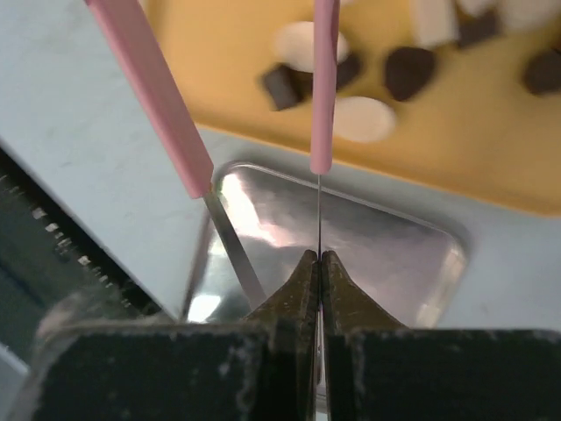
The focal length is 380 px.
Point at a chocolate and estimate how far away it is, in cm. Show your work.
Pixel: (409, 61)
Edges: (410, 46), (410, 98)
Size in the image = 98 − 46 = 52 px
Actual size ≈ 2.9 cm
Depth = focal length × actual size / size in the image = 380 × 2.9 / 52 = 21.2 cm
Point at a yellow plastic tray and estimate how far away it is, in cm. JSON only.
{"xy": [497, 145], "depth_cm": 24.7}
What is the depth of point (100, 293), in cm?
29.9
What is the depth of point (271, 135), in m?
0.248
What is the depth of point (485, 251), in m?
0.276
